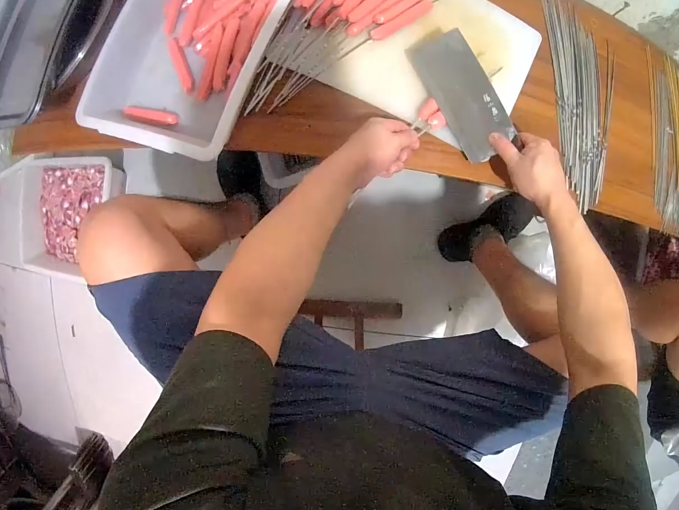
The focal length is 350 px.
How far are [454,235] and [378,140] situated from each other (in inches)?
17.95

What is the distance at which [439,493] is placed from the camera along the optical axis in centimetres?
31.7

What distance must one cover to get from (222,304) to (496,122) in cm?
40.6

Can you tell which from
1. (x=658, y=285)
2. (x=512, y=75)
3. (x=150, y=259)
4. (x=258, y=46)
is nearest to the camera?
(x=150, y=259)

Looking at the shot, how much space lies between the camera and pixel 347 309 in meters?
0.81

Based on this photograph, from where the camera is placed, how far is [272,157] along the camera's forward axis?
2.153ft

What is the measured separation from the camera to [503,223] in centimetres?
68.8

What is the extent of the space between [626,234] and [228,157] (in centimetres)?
101.9

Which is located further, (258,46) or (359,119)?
(359,119)

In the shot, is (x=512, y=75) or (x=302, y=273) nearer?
(x=302, y=273)

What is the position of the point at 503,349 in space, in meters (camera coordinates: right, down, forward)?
(0.240, 0.138, 0.457)

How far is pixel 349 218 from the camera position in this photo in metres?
0.81

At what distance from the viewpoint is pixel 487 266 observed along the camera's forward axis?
0.64 meters

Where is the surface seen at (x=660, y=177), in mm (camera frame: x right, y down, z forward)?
(625, -165, 453)

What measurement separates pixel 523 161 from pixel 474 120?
0.295 ft

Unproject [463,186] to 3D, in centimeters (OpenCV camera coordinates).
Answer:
(29.0, -16.4, 77.5)

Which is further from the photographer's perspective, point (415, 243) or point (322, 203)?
point (415, 243)

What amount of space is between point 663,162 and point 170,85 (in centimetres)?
91.5

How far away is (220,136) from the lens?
398mm

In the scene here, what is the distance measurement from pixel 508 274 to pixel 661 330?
381 mm

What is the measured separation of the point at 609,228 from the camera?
69.9 cm

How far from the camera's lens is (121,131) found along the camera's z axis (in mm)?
411

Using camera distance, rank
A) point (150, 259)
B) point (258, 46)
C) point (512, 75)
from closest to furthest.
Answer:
point (150, 259) → point (258, 46) → point (512, 75)
